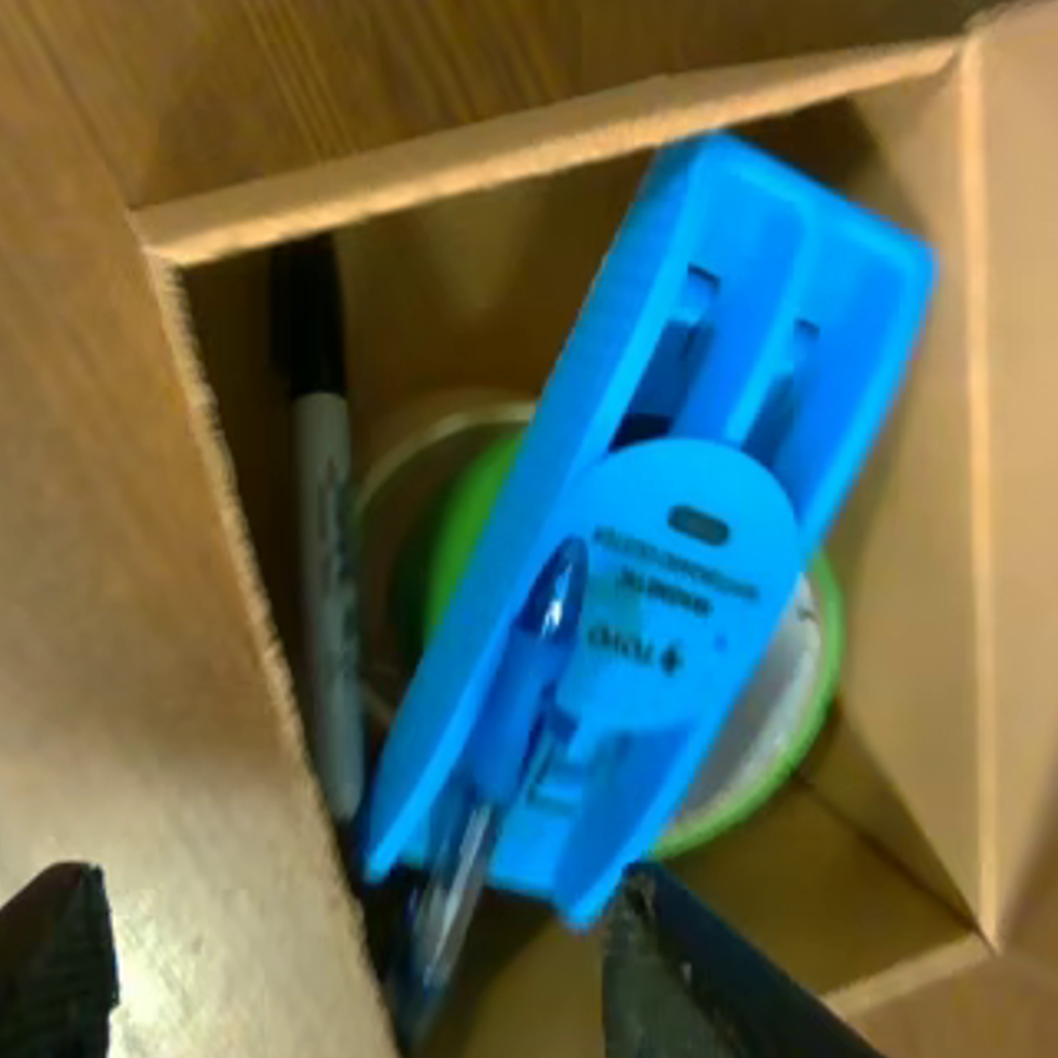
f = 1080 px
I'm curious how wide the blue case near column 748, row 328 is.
53mm
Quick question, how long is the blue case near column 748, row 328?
141mm
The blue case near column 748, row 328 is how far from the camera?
179mm
